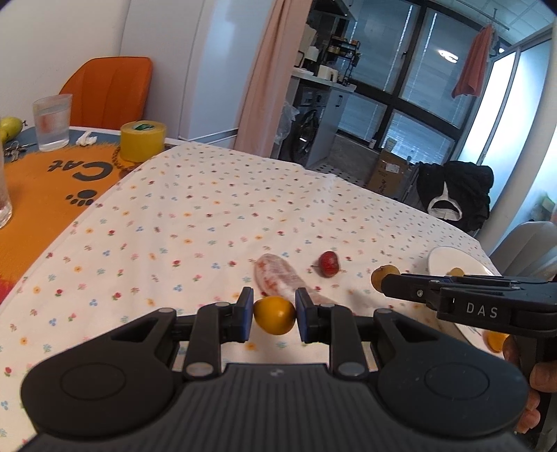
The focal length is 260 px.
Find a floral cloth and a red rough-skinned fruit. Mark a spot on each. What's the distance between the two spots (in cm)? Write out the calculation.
Floral cloth: at (178, 234), depth ≈ 25.9 cm
Red rough-skinned fruit: at (327, 261), depth ≈ 26.1 cm
Difference across the image ≈ 15.7 cm
Depth difference = 26.1 - 25.9 = 0.2 cm
Straight-line distance = √(difference across the image² + depth difference²) = √(15.7² + 0.2²) = 15.7 cm
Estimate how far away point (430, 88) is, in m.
2.01
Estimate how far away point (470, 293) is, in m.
0.11
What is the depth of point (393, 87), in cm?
221.0
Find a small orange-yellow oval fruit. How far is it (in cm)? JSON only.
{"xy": [273, 313], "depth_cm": 13.1}
